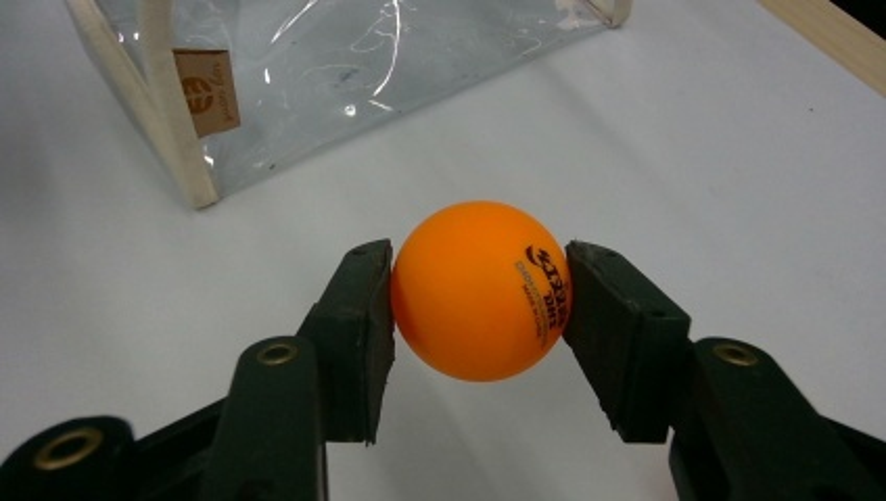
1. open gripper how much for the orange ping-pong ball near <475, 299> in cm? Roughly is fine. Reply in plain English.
I'd say 3 cm.
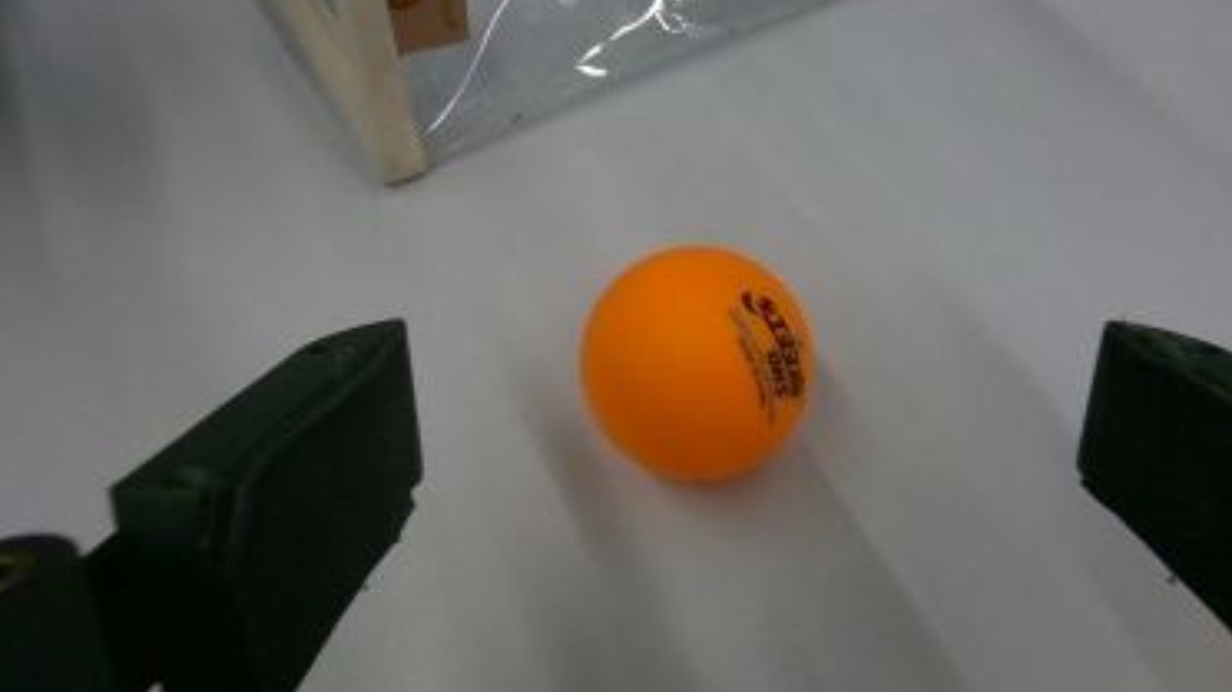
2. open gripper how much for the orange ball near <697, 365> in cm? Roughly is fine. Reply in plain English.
I'd say 4 cm.
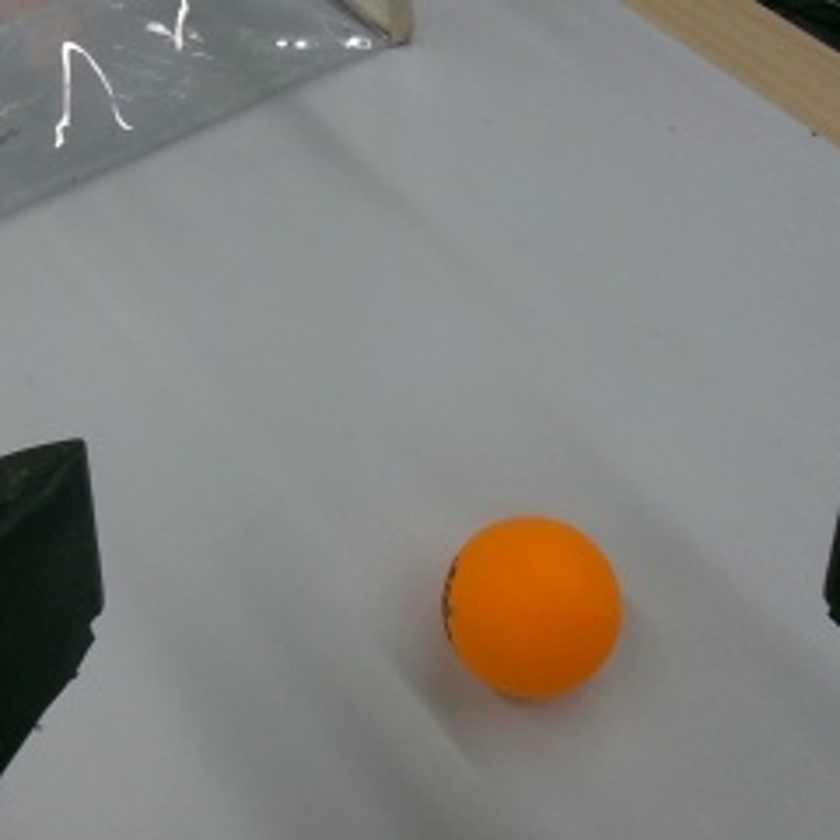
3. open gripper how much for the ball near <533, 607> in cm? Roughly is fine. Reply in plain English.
I'd say 4 cm.
